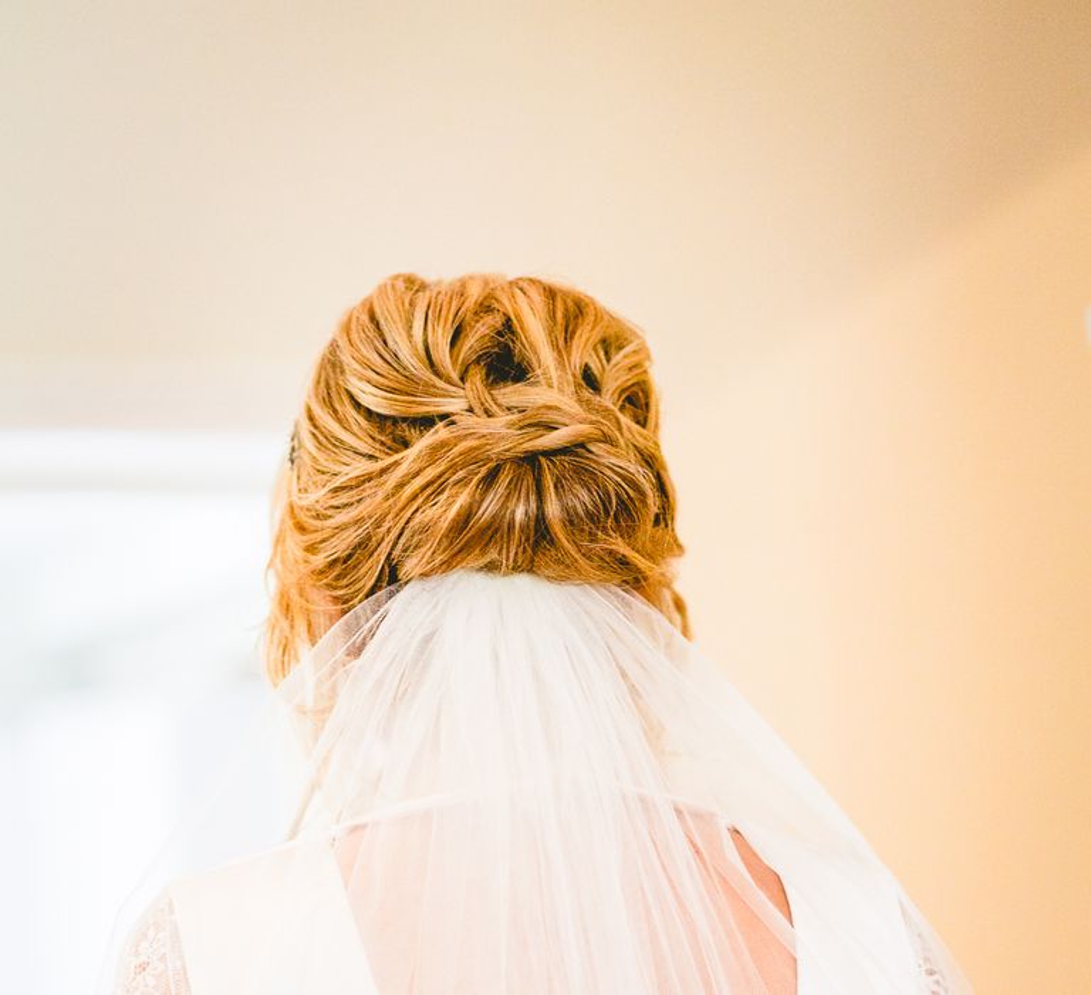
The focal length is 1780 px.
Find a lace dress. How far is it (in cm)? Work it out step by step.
Position in the image: (168, 958)
Endpoints: (122, 958), (935, 964)
Size in the image = √((935 - 122)² + (964 - 958)²) = 813 px
Real size ≈ 39.0 cm
Distance = focal length · real size / size in the image = 1780 · 39.0 / 813 = 85.4 cm
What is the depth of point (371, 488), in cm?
96.4
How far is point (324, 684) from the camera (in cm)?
98.7
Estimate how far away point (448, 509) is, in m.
0.94
